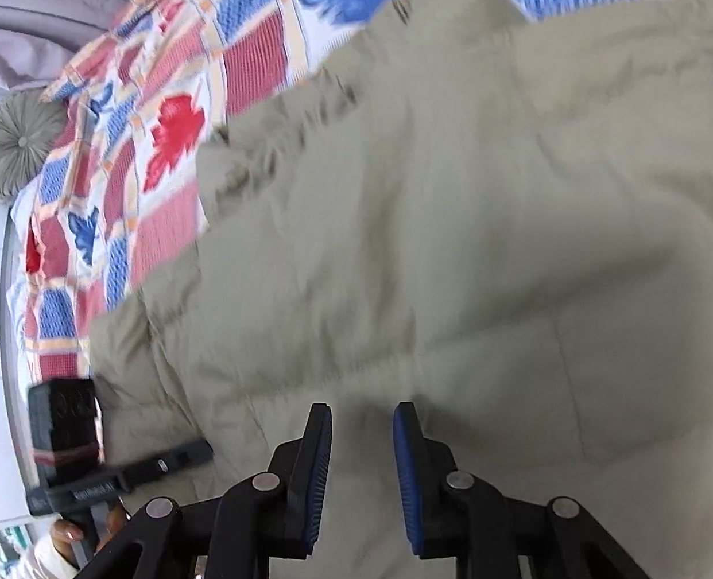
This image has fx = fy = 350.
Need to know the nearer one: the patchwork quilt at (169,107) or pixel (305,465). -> pixel (305,465)
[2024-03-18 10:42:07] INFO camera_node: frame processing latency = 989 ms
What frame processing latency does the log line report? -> 989 ms
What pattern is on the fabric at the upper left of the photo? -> It has a patchwork of red and blue blocks with leaf shapes on a white background.
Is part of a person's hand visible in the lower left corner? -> Yes, it is.
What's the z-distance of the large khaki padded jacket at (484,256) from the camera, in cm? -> 12.8 cm
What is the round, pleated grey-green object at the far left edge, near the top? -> It looks like a round pleated cushion.
